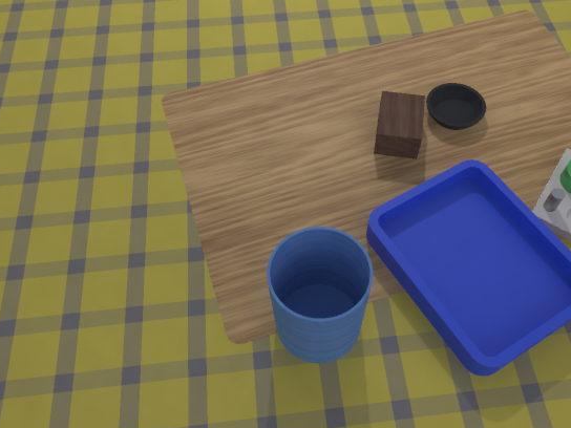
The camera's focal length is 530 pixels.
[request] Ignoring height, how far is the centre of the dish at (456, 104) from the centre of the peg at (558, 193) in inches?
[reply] 6.0
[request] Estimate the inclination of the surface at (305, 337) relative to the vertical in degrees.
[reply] 1
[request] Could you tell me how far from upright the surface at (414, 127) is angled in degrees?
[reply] 90
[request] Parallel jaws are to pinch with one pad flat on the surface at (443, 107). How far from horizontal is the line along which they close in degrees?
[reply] 90
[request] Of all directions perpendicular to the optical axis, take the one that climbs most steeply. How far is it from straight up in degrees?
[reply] 57
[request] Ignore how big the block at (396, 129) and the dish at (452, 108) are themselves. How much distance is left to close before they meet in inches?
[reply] 0.2
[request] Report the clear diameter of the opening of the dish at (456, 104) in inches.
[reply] 2.3
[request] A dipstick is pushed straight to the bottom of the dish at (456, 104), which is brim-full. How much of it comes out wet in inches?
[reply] 0.4
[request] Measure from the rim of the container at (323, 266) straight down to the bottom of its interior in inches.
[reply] 3.8
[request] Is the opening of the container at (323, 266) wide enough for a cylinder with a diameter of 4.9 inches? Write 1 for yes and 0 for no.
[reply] 0
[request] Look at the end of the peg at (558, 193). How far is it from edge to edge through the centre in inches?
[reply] 0.5
